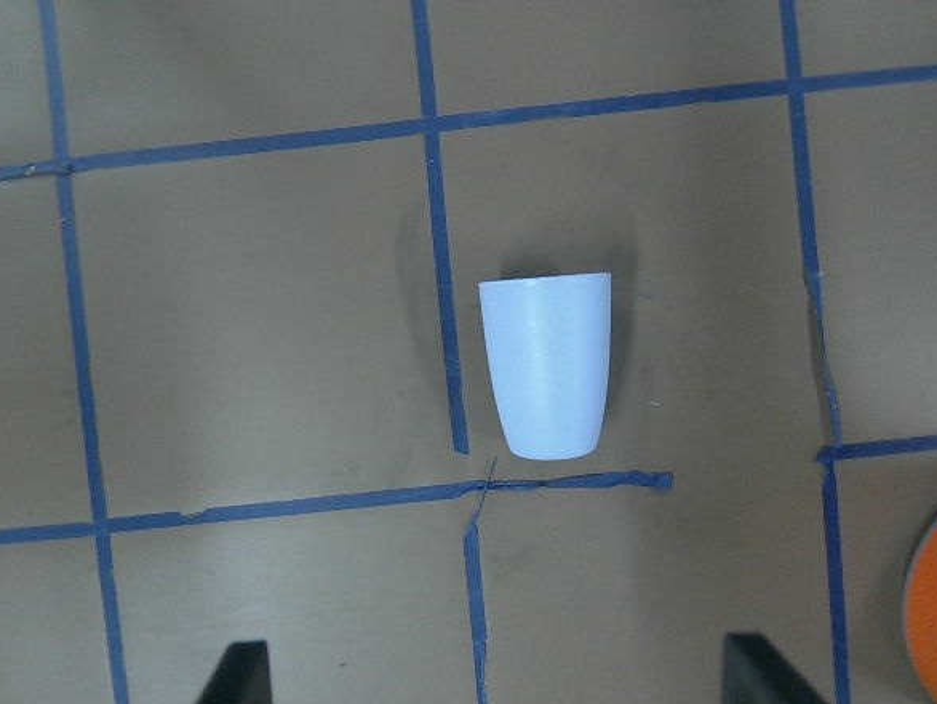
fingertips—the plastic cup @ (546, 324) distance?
279 millimetres

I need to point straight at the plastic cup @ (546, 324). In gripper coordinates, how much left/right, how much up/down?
right 47 millimetres and up 66 millimetres

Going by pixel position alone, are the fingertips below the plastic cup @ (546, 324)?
yes

